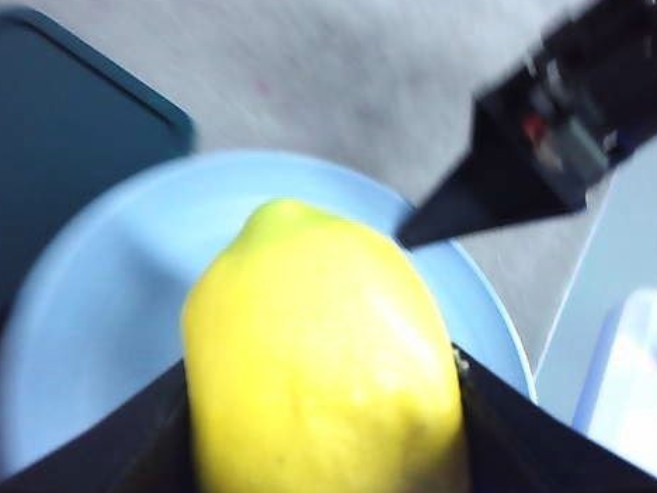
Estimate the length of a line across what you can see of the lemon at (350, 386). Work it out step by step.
Actual span ≈ 4.6 cm
Opposite edges: (189, 400), (457, 378)
Span in pixels = √((457 - 189)² + (400 - 378)²) = 269 px
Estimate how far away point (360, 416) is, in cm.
9.8
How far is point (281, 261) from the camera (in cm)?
11.3
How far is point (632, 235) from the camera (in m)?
0.48
